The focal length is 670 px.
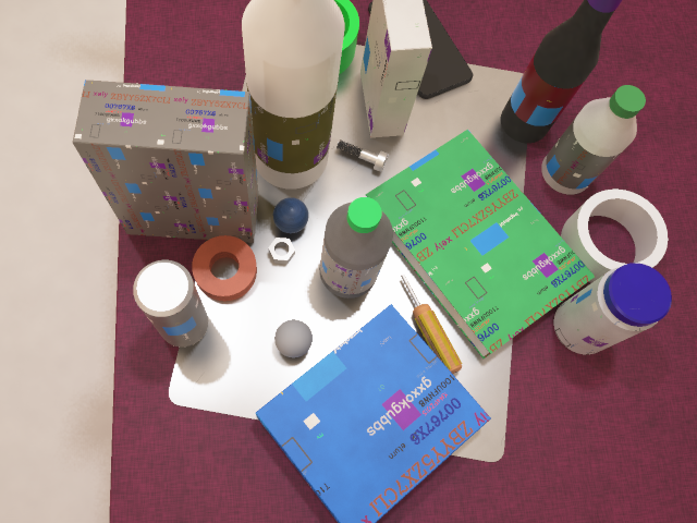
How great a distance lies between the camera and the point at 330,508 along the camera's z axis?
0.629 meters

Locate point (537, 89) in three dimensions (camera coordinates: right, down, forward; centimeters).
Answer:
(20.3, -18.4, 73.3)

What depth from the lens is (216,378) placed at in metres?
0.696

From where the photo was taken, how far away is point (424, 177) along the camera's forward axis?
76.5 centimetres

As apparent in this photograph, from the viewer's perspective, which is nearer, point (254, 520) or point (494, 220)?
point (254, 520)

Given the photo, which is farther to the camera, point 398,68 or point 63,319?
point 63,319

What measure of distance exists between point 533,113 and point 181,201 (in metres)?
0.403

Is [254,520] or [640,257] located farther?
[640,257]

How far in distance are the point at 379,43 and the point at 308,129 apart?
0.426 feet

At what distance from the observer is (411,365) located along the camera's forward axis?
2.233 ft

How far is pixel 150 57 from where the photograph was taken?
0.820 m

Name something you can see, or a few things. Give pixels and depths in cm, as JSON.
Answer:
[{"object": "bolt", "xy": [365, 155], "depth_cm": 78.0}, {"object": "book", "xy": [478, 242], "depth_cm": 74.4}, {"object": "bottle", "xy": [355, 247], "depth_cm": 62.1}, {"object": "box", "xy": [393, 63], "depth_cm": 67.0}]

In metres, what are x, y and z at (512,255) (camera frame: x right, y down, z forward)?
(0.178, -0.007, 0.742)

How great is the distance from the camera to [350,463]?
0.644m

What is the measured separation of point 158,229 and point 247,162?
0.175 metres

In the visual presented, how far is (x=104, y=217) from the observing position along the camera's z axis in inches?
55.27

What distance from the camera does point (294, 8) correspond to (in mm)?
523

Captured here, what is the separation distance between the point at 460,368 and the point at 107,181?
1.307ft
